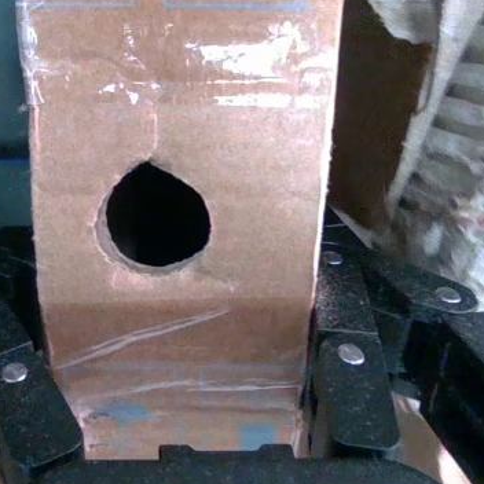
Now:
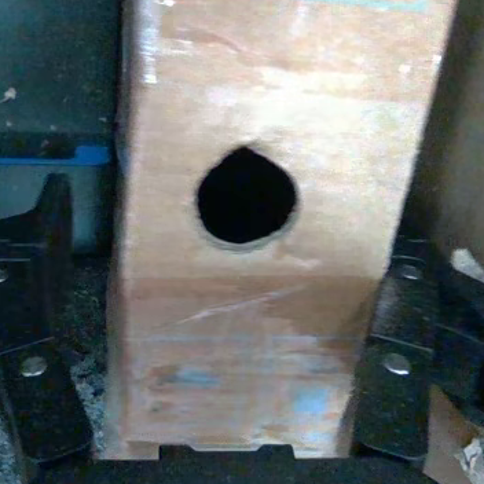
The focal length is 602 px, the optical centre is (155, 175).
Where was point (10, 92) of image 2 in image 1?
[21, 107]
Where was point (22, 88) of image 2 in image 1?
hidden
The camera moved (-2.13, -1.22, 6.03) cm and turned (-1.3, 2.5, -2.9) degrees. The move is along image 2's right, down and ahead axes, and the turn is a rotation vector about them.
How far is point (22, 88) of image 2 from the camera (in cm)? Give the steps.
Match in image 1: hidden, so can't triangulate
Depth by eye ≈ 26.4 cm
